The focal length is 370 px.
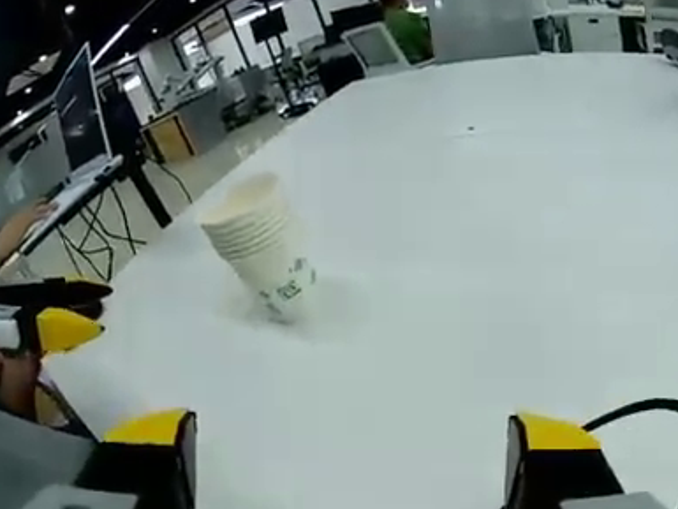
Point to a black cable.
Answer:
[659, 402]

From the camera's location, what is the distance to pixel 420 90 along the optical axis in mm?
831

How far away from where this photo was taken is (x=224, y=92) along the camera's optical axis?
480.5 centimetres

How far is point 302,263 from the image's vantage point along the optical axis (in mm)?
306

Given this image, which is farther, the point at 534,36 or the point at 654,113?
the point at 534,36

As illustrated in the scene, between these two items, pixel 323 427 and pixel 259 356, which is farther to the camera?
pixel 259 356

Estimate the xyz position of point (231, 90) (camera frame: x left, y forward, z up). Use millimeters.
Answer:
(1612, 4944, 2410)

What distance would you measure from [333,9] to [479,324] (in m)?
5.804

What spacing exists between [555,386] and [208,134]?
5.041 meters

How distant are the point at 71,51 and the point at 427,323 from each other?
883 millimetres

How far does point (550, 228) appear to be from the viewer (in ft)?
0.981

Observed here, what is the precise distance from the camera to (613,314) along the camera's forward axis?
20.5 centimetres

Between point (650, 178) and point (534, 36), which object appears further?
point (534, 36)

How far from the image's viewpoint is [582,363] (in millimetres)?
191

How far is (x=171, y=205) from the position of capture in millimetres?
3275

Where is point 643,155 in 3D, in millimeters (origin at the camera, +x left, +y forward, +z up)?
(-371, 326, 115)

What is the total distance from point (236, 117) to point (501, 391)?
536.9 cm

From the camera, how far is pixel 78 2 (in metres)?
3.023
